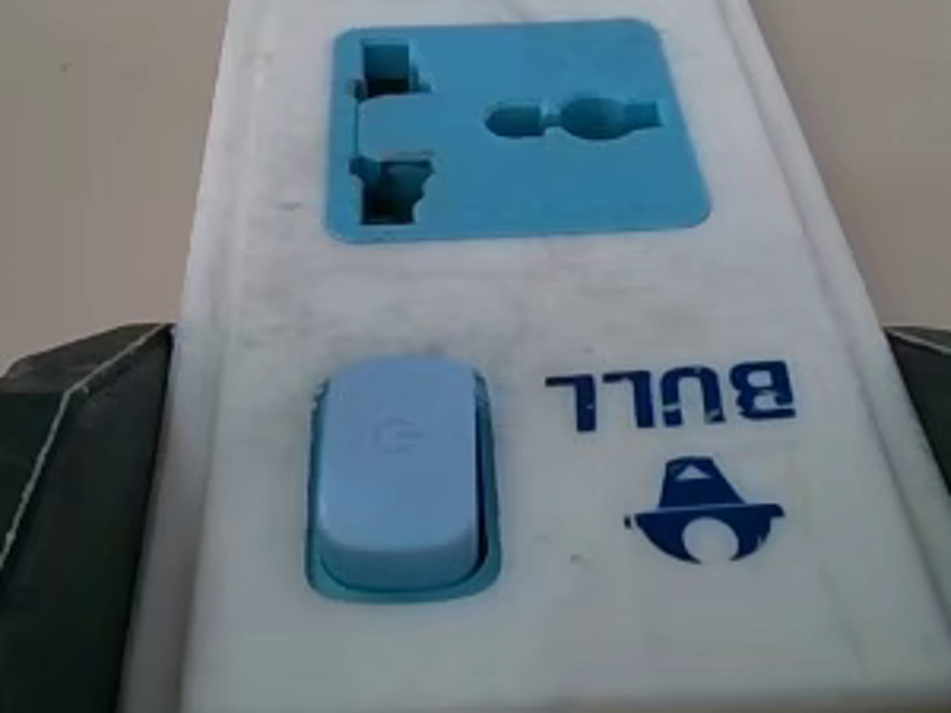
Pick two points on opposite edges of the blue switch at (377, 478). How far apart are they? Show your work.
Physical span ~ 1.1 cm
Edges: (312, 478), (489, 478)
Span in pixels = 489 - 312 = 177 px
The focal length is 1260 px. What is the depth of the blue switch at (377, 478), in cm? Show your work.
Depth = focal length * physical span / span in pixels = 1260 * 1.1 / 177 = 7.8 cm
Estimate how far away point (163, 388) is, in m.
0.090
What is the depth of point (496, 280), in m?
0.096
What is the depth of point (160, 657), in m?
0.075
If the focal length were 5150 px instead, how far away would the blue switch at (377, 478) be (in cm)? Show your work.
Depth = focal length * physical span / span in pixels = 5150 * 1.1 / 177 = 32.0 cm
